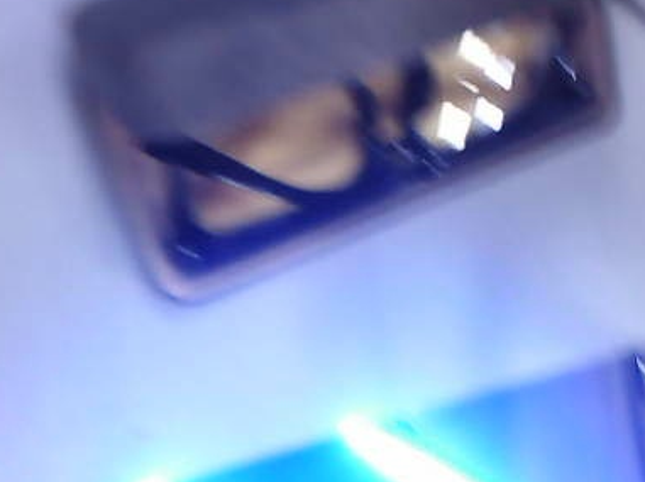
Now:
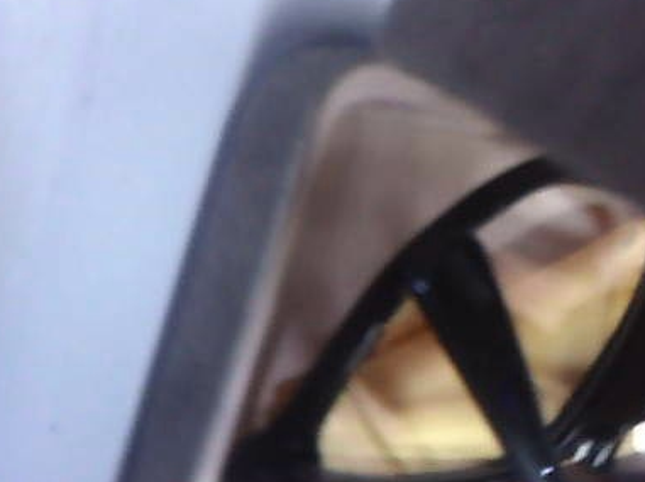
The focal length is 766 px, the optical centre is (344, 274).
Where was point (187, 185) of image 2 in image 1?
[63, 122]
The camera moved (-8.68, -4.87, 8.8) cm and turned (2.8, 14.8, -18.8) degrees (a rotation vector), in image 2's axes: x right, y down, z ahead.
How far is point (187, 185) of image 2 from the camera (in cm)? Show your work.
Match in image 1: (63, 122)
Lens distortion: small
With the camera's turn undone = (63, 122) rotated by (-2.8, -14.8, 18.8) degrees = (-112, 16)
Parallax in x = -112 - 187 = -299 px
Pixels from centre = -112 - 344 = -456 px
Depth = (focal length · move right - pixels from centre · move ahead) / parallax = (766 · (-8.68) - (-456) · 8.8) / (-299) = (-6648.88 - (-4012.8)) / (-299) = -2636.08 / (-299) = 8.8 cm
